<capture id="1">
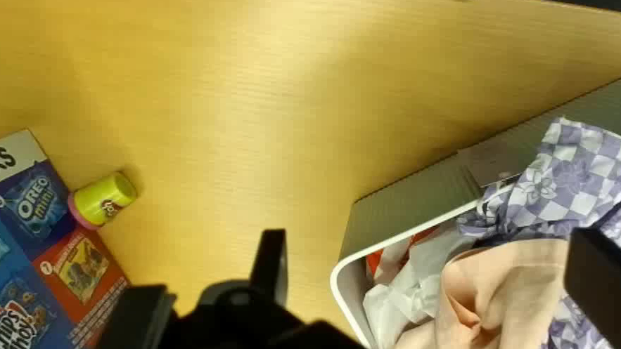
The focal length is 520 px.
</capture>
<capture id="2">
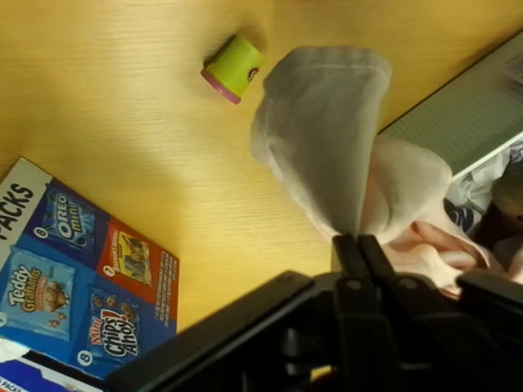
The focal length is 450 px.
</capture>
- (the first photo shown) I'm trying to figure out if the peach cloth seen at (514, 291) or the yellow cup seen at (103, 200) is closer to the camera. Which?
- The closer one is the peach cloth.
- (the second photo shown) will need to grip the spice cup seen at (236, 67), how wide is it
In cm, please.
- Close to 5.9 cm.
